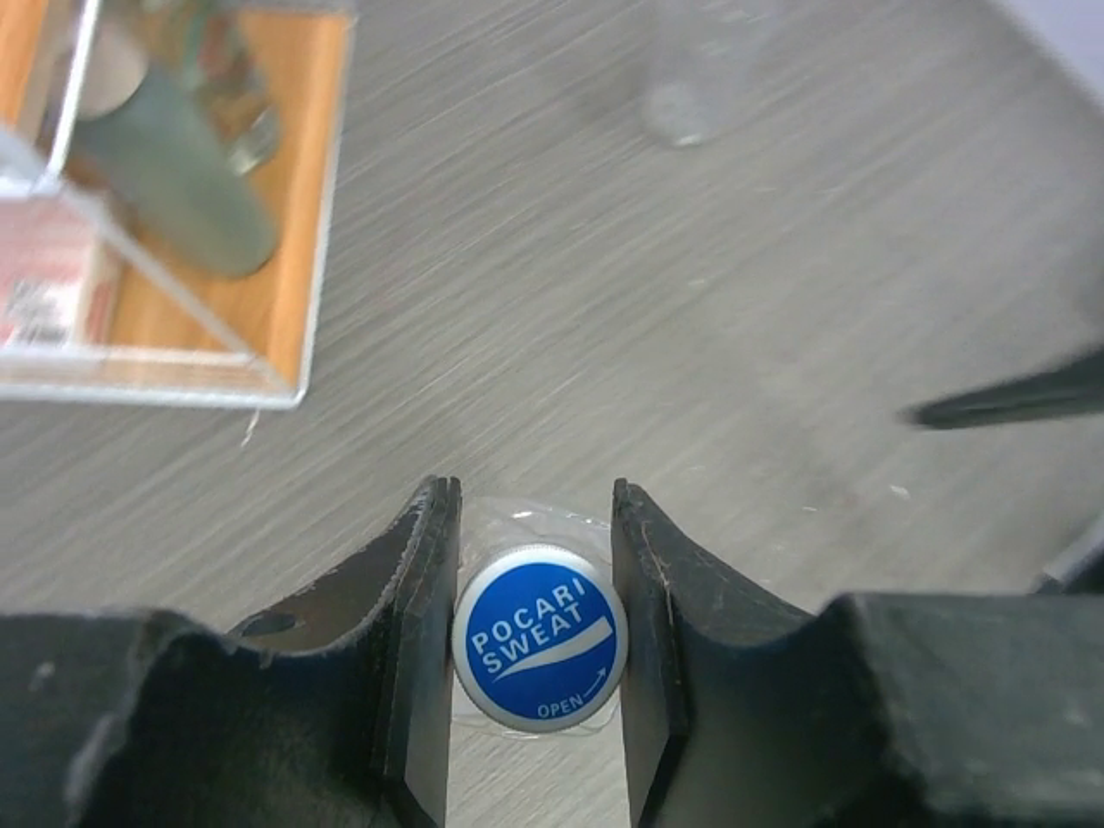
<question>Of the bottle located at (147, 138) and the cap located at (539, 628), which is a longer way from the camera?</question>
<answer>bottle</answer>
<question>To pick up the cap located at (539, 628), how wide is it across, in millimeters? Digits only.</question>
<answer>29</answer>
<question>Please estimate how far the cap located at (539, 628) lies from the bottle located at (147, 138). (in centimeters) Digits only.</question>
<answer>32.9</answer>
